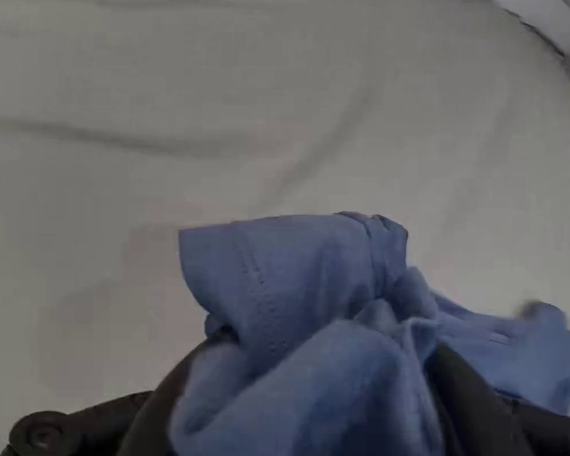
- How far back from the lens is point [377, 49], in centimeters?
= 43.5
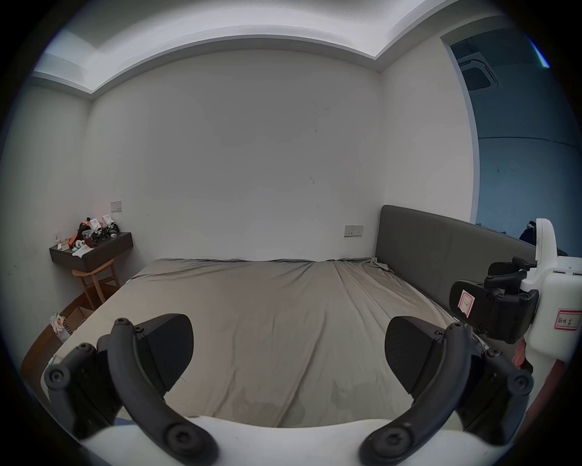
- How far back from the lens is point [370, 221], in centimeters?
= 144.1
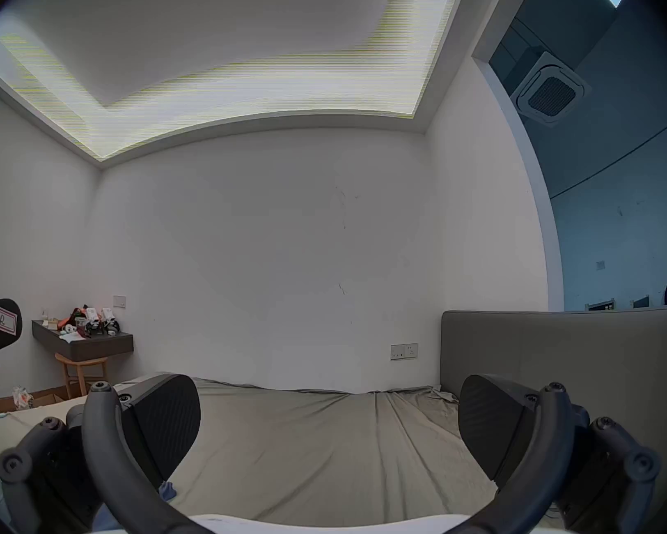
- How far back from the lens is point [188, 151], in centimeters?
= 158.4
